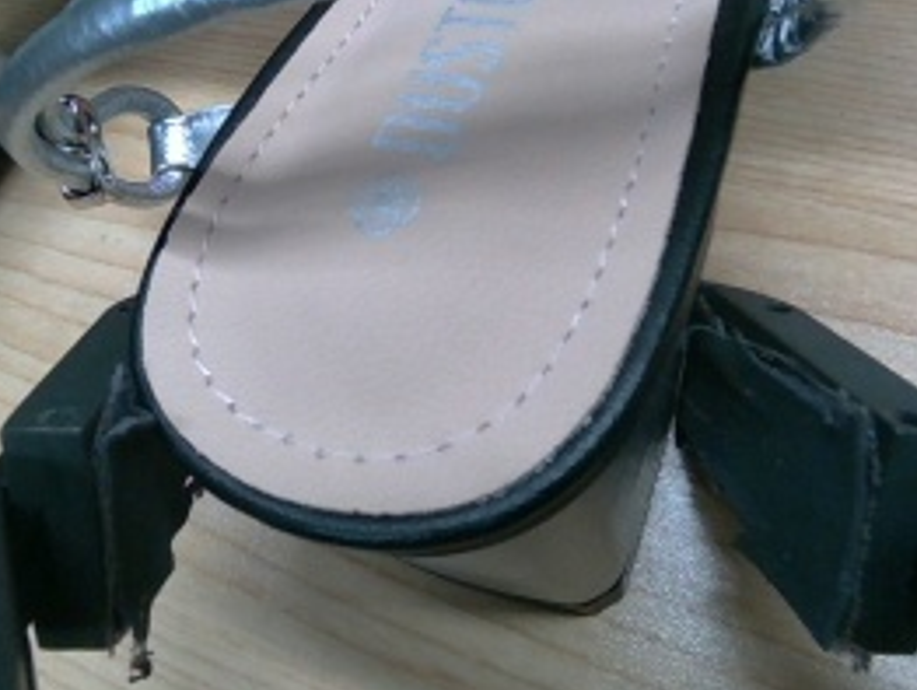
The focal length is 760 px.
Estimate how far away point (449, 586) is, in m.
0.10
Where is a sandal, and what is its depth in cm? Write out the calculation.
Pixel: (407, 352)
Endpoints: (73, 1), (700, 254)
Size in pixels = √((700 - 73)² + (254 - 1)²) = 676 px
True size ≈ 5.4 cm
Distance from the camera = focal length · true size / size in pixels = 760 · 5.4 / 676 = 6.1 cm
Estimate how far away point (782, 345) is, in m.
0.08
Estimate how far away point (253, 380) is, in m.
0.07
